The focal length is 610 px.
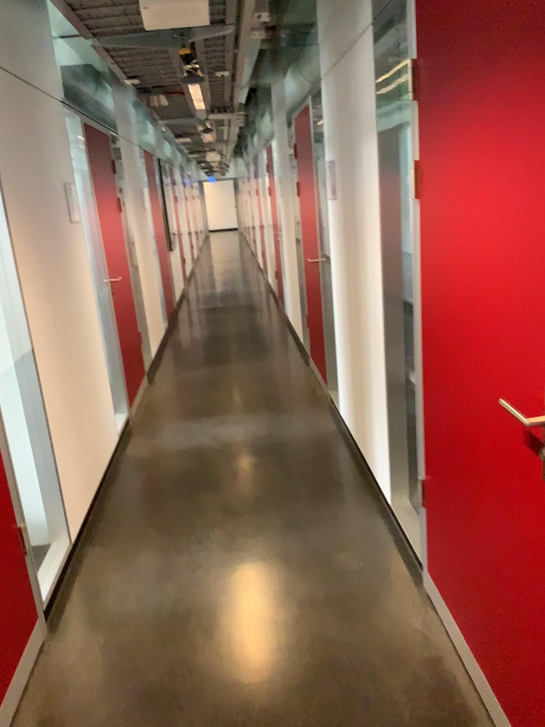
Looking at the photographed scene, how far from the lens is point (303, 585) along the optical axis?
2498 millimetres

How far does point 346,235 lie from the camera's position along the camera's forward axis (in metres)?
2.98

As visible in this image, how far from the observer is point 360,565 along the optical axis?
2.60m

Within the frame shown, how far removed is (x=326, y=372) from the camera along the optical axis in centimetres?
469

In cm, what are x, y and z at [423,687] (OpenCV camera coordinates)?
(49, 106, 194)

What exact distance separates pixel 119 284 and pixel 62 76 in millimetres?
1501

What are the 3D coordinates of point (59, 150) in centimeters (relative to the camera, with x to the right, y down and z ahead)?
(-110, -107, 316)

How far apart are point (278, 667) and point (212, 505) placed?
4.00 feet

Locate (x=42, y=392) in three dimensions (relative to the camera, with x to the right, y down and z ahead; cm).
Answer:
(-95, 15, 251)

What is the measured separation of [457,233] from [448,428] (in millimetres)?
640

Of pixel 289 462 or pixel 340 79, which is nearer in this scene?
pixel 340 79

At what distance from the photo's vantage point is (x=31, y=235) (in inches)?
102

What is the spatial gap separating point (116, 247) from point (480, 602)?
11.8 feet

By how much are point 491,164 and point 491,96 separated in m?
0.15

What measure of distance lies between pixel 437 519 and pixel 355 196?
4.83 ft

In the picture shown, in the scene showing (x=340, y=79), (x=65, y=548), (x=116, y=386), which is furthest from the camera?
(x=116, y=386)

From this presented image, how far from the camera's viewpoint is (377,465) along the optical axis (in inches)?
126

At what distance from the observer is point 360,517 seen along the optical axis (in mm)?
2977

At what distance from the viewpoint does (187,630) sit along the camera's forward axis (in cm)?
230

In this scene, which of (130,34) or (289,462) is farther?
(289,462)

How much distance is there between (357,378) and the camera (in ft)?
10.7

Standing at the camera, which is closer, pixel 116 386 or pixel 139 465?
pixel 139 465

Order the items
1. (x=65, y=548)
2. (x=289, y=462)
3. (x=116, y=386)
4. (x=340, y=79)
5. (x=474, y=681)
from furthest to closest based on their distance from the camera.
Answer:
(x=116, y=386) → (x=289, y=462) → (x=340, y=79) → (x=65, y=548) → (x=474, y=681)
